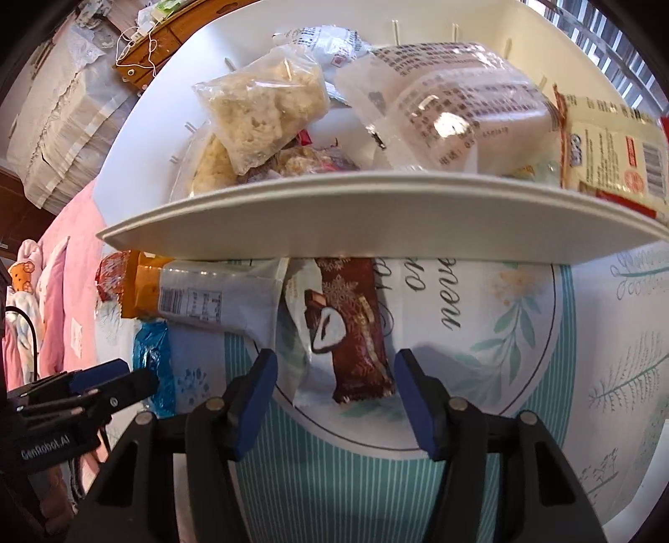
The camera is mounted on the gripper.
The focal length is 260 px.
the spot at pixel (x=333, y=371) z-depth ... 12.1 centimeters
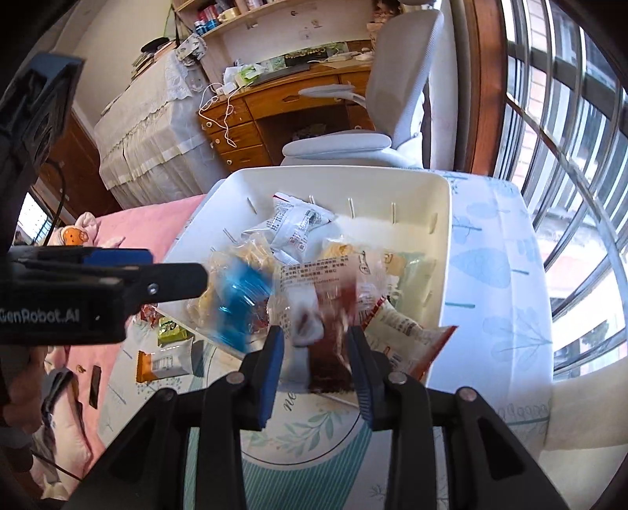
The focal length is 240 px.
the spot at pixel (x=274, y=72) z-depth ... 98.0 centimeters
